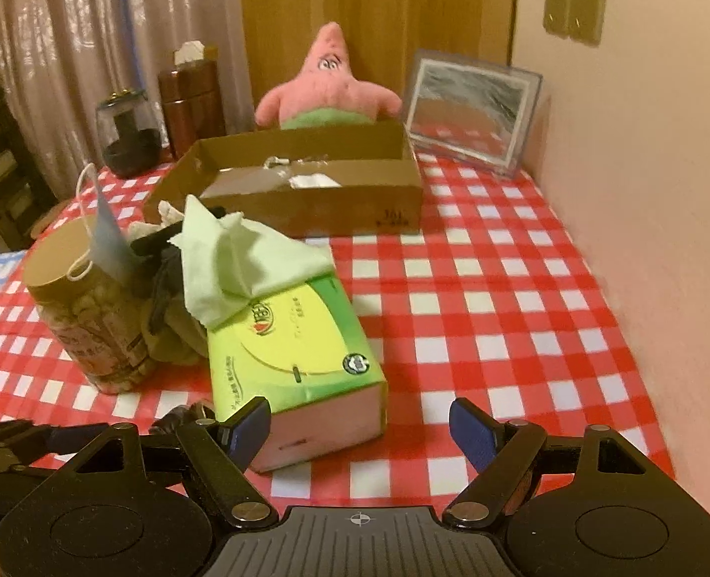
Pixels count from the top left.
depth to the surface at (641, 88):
248 mm
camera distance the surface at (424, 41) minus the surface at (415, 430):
321 mm
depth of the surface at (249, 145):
556 mm
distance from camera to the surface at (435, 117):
555 mm
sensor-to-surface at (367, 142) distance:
555 mm
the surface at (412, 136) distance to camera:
591 mm
